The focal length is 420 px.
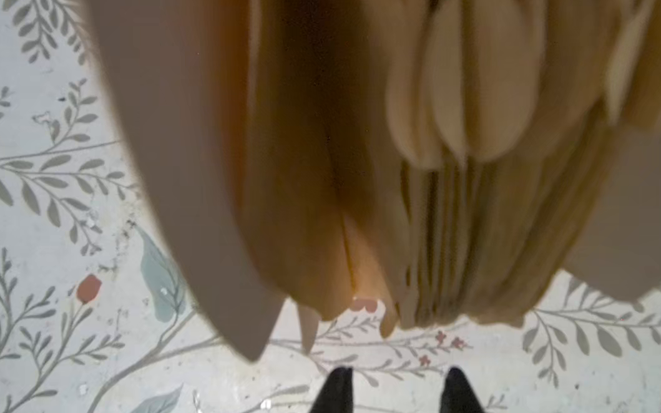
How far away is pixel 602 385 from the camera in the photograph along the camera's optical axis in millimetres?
154

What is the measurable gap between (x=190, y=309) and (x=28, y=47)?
9.3 cm

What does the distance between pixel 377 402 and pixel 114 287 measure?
9.9cm

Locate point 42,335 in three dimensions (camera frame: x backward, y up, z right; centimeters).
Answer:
(-16.7, -3.9, -9.5)

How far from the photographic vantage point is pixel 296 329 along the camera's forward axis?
0.522 ft

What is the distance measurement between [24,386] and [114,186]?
0.245 ft

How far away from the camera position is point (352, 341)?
15.8 centimetres

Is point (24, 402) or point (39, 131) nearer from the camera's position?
point (39, 131)

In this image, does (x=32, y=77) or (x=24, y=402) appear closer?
(x=32, y=77)

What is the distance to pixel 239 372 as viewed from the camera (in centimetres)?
16.4

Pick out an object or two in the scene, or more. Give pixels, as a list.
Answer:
- filter box (145,46)

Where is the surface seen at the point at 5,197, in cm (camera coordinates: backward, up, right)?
(-15.6, 0.4, -10.3)

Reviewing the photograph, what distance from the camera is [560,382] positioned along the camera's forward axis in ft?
0.509

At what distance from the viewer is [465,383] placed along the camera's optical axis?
3.98 inches

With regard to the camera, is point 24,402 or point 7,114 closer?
point 7,114

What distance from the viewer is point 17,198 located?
15.5cm

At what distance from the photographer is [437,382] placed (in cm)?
15.9
